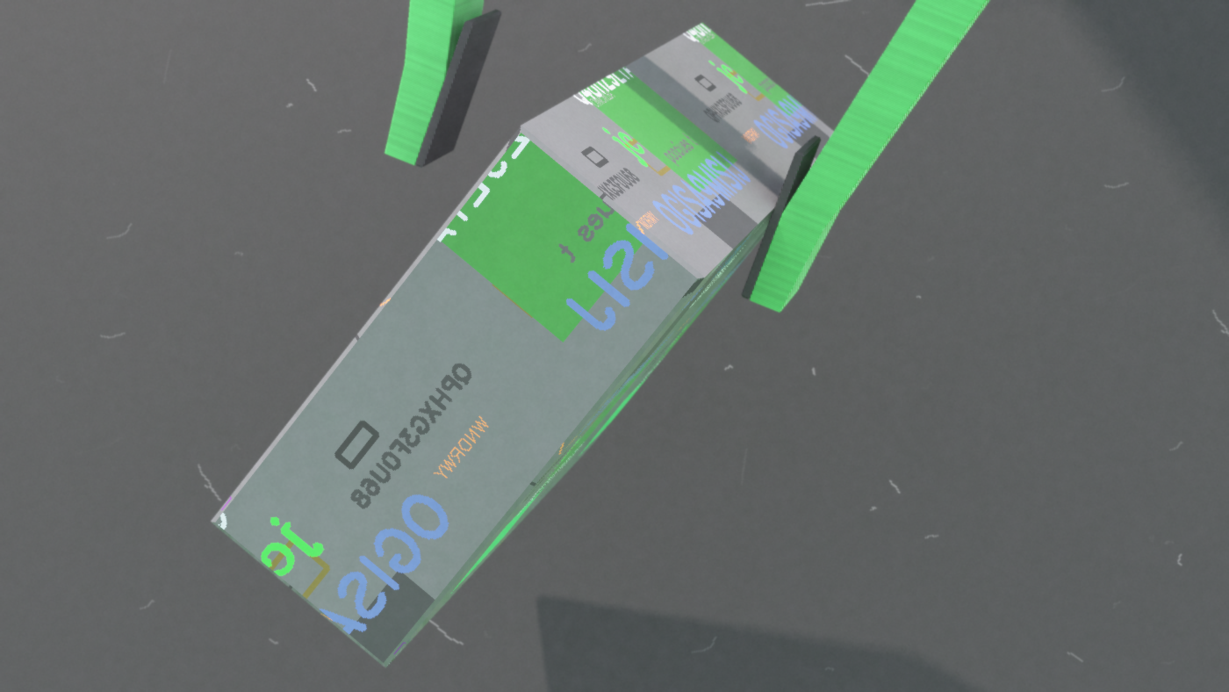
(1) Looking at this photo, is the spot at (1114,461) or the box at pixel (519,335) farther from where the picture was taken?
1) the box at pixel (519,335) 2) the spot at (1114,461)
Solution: 2)
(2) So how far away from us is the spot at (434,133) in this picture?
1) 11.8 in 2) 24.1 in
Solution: 2)
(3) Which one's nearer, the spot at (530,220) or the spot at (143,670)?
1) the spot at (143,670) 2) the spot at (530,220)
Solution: 2)
